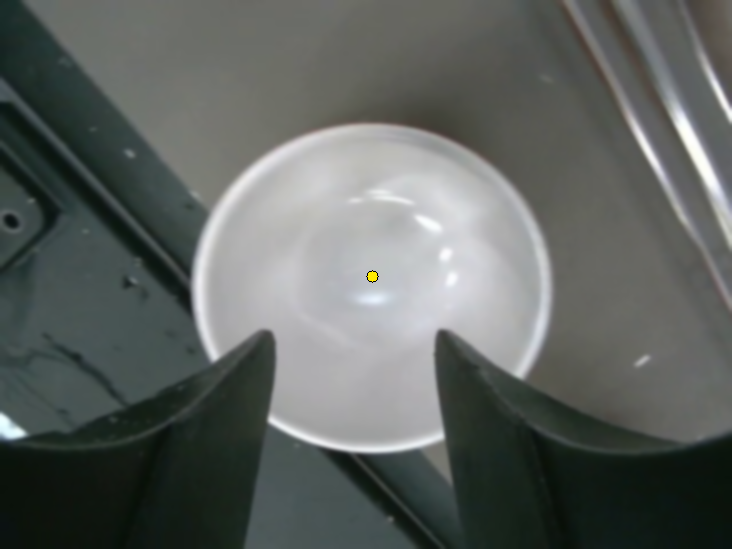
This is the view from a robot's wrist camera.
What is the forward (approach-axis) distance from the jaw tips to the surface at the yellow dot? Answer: ~1.9 inches
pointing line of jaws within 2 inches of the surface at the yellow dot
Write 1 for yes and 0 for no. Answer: 1
